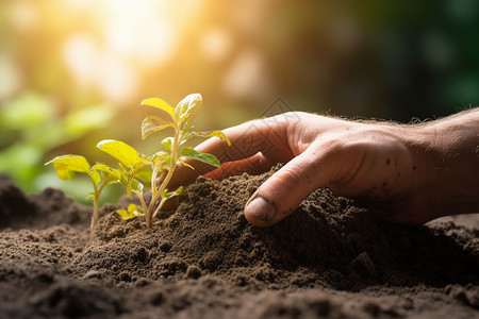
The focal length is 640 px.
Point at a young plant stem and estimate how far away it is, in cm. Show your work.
Location: (165, 181)
Endpoints: (148, 227), (179, 127)
Size in pixels = sqrt((179 - 148)**2 + (227 - 127)**2) = 105 px
Physical size ~ 8.9 cm
Distance = focal length * physical size / size in pixels = 640 * 8.9 / 105 = 54.2 cm
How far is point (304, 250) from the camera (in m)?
0.48
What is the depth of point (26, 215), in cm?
65.0
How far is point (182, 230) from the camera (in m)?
0.51
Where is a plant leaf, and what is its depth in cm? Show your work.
Location: (209, 135)
Endpoints: (186, 135), (229, 139)
Size in pixels = sqrt((229 - 186)**2 + (139 - 135)**2) = 43 px
Physical size ~ 3.4 cm
Distance = focal length * physical size / size in pixels = 640 * 3.4 / 43 = 50.6 cm
